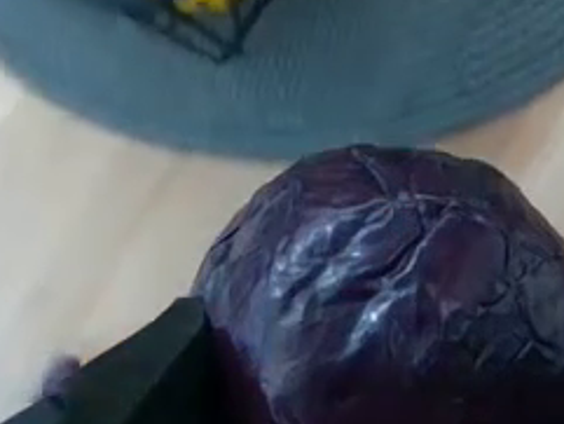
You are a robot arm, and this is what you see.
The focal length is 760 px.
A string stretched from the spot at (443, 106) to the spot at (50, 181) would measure 14.6 centimeters.
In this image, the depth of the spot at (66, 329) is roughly 27.9 centimeters.
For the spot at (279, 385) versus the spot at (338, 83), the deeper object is the spot at (338, 83).
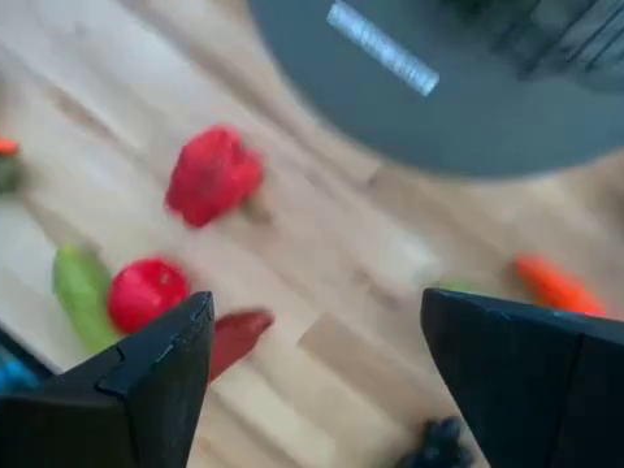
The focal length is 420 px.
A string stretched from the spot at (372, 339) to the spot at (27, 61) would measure 38.5 centimeters.
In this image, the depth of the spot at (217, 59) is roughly 33.6 centimeters.
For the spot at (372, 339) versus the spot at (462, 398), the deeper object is the spot at (372, 339).
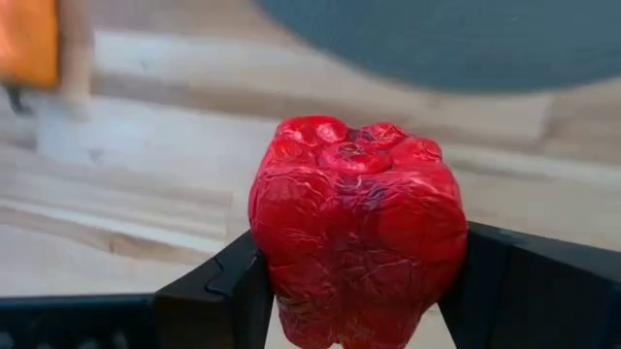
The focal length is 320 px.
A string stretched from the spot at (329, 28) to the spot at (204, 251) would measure 15.7 centimeters.
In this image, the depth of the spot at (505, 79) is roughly 16.4 centimeters.
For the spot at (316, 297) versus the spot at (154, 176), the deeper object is the spot at (154, 176).
